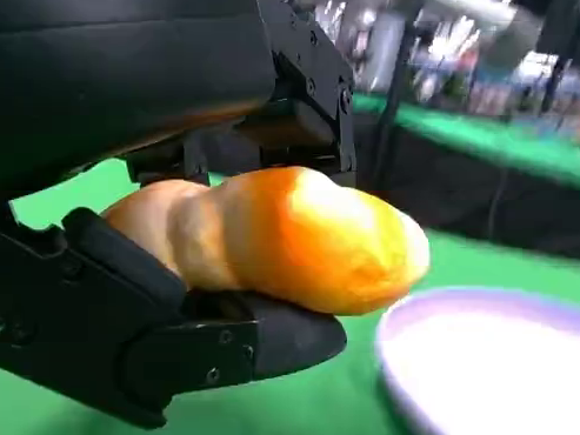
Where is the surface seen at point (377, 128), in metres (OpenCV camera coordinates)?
(0.170, -0.175, 0.919)

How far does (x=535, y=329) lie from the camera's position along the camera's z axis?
0.289 m

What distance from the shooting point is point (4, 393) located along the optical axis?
178 mm

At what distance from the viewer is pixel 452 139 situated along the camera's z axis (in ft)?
2.886

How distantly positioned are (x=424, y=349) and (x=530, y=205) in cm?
69.8

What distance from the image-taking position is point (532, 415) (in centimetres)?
21.5

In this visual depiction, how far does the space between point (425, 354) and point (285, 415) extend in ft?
0.308

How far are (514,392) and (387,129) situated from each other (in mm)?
729

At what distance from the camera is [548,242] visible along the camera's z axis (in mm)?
836

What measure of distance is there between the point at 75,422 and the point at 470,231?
0.828m

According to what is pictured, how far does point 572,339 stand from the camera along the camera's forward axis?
28.3 cm

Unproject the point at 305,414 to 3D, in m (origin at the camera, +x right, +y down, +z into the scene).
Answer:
(0.006, 0.084, 0.195)

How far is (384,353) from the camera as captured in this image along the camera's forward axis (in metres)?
0.214

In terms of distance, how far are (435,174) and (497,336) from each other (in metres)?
0.652

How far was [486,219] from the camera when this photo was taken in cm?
86.9

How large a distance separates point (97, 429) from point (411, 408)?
4.70 inches

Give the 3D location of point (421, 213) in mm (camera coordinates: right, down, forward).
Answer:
(257, -8, 910)

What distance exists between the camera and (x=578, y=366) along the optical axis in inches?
10.31
